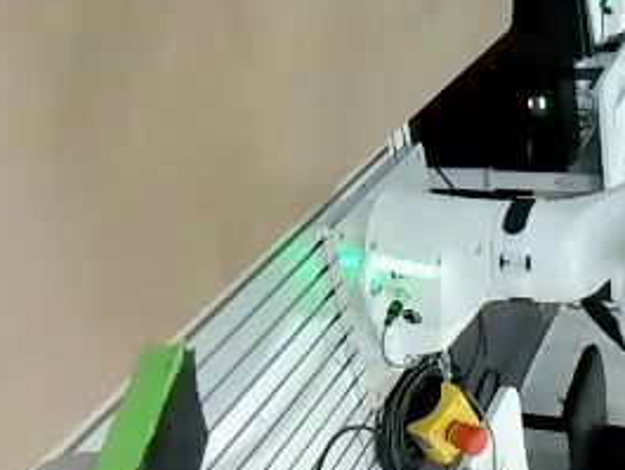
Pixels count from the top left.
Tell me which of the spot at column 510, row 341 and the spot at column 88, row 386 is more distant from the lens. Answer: The spot at column 510, row 341
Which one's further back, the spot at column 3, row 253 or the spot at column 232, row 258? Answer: The spot at column 232, row 258
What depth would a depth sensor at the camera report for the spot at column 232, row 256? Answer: About 52.1 cm
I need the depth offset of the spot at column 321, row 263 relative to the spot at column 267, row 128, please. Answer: About 32.1 cm
